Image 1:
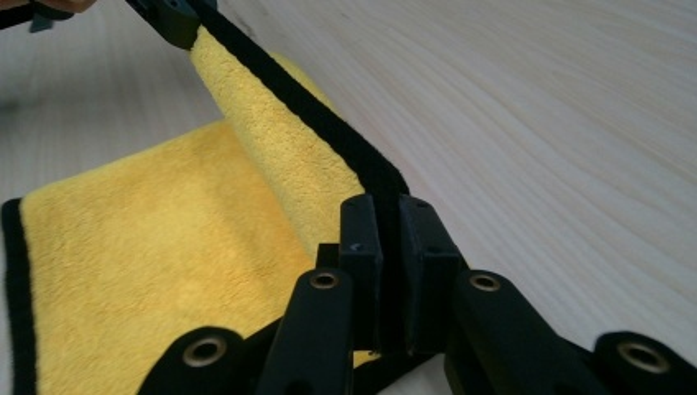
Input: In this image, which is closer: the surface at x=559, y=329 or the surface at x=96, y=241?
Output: the surface at x=559, y=329
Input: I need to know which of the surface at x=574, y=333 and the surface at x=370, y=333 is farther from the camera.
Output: the surface at x=574, y=333
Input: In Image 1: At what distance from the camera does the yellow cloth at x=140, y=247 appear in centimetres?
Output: about 19.3 cm
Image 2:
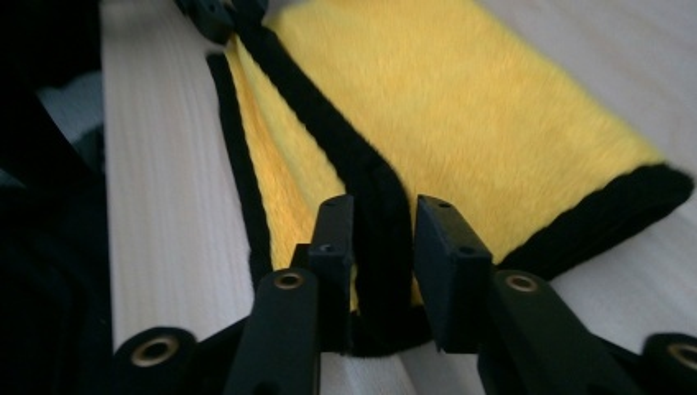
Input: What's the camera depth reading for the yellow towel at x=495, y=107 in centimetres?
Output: about 16.0 cm
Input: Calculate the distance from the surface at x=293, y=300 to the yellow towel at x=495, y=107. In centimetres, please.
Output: about 13.7 cm
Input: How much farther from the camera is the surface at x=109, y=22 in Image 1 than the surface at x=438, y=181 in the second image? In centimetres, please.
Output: 23.3 cm
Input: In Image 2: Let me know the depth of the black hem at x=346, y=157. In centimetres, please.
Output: about 12.7 cm
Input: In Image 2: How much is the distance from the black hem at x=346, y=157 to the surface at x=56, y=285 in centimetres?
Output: about 23.0 cm
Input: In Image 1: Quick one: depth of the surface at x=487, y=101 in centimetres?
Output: about 23.7 cm
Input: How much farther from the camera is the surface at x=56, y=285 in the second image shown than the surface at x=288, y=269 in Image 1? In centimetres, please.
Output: 5.7 cm
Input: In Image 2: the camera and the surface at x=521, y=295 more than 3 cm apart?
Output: yep
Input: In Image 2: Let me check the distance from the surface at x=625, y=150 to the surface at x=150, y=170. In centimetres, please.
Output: about 21.9 cm
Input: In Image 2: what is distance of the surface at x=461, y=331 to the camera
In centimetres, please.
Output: about 7.1 cm
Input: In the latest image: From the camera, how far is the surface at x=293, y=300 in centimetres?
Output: about 6.2 cm
